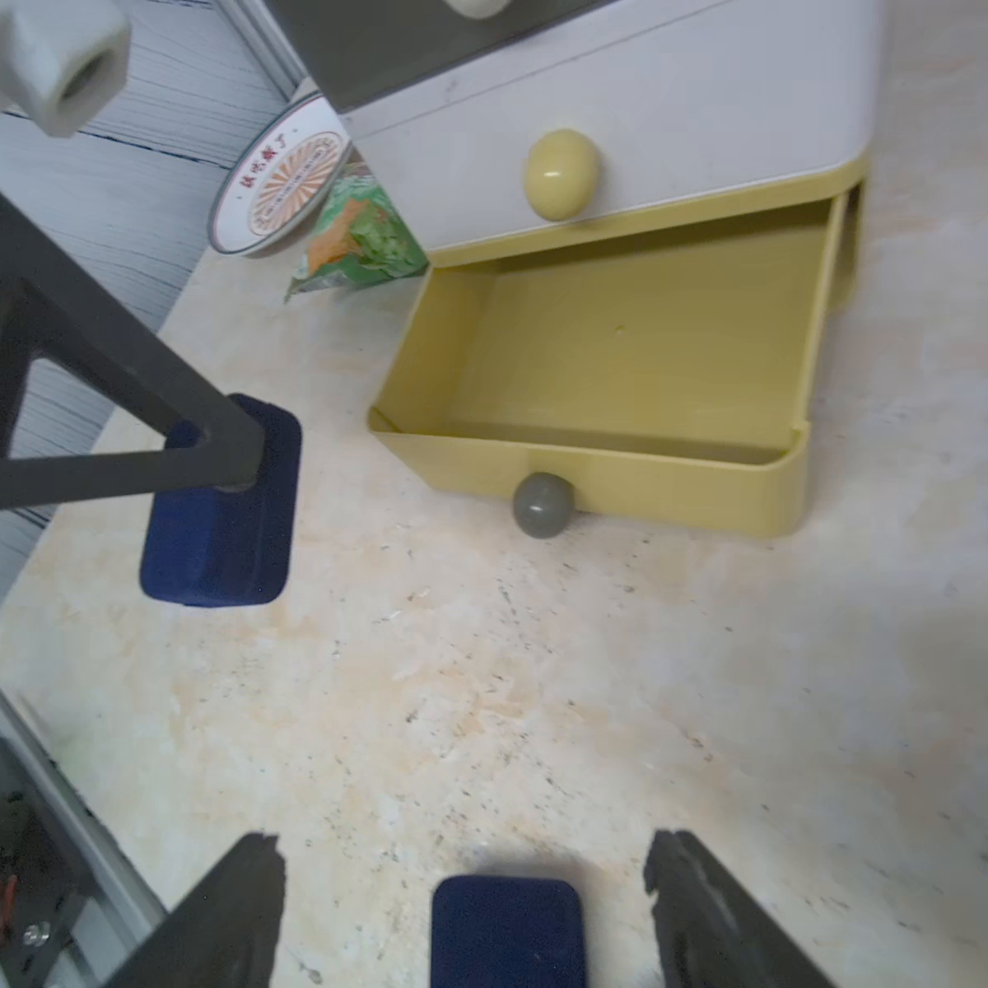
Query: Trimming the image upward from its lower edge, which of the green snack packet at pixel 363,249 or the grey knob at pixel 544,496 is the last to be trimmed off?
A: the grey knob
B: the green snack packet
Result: B
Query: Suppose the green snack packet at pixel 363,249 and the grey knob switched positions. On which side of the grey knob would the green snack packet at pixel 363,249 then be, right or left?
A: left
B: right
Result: B
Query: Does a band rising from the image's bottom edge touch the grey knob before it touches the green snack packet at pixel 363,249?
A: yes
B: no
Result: A
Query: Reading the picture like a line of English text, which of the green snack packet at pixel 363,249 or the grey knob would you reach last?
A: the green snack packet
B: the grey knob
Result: B
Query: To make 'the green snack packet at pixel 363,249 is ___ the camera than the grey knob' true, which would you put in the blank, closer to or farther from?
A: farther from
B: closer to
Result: A
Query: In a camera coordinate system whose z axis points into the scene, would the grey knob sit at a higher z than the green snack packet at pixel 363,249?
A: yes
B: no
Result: B
